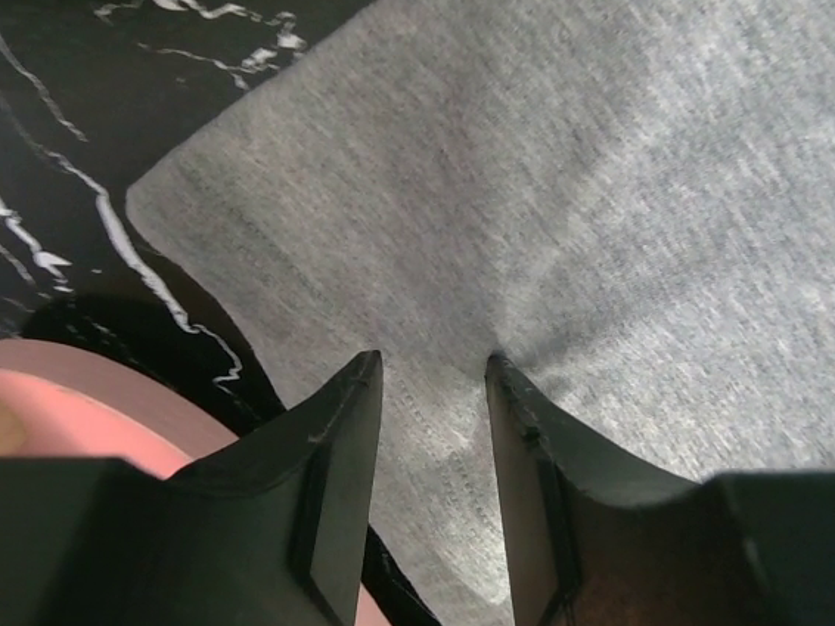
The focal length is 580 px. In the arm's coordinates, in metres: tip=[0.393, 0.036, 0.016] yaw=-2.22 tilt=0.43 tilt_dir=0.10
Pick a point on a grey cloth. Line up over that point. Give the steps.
Grey cloth: pixel (611, 161)
Spot straight below the gripper: (442, 355)
Offset right in the picture ≈ 0.035 m
Offset up in the picture ≈ 0.058 m
Picture right, in the arm's axes = (cos(yaw), sin(yaw)) = (cos(-2.22), sin(-2.22)) = (-0.605, -0.797)
Picture up, in the arm's axes = (-sin(yaw), cos(yaw)) = (0.797, -0.605)
Move = offset right × picture right + offset up × picture up = 0.035 × (-0.605, -0.797) + 0.058 × (0.797, -0.605) = (0.025, -0.063) m
Goal = tip + move = (0.393, 0.036) + (0.025, -0.063) = (0.418, -0.027) m
Distance to move = √(0.025² + (-0.063)²) = 0.068 m
Already lined up (within 0.02 m)? 0.068 ≥ 0.02, so no
